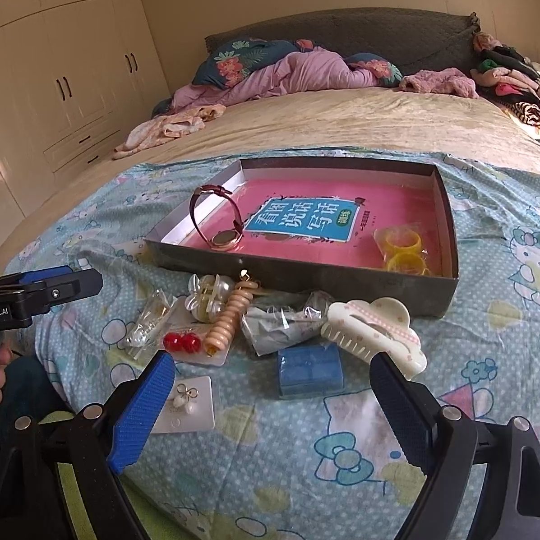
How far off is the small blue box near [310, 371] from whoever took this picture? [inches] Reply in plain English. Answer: Relative to the camera, the small blue box near [310, 371] sits at a depth of 6.6 inches.
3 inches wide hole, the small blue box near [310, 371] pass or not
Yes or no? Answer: yes
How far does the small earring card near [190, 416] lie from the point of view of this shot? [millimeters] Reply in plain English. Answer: Along the camera's viewing axis, the small earring card near [190, 416] is 171 millimeters out.
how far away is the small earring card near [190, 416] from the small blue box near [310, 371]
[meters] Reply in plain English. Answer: Measured in 3D, the distance from the small blue box near [310, 371] to the small earring card near [190, 416] is 0.089 meters.
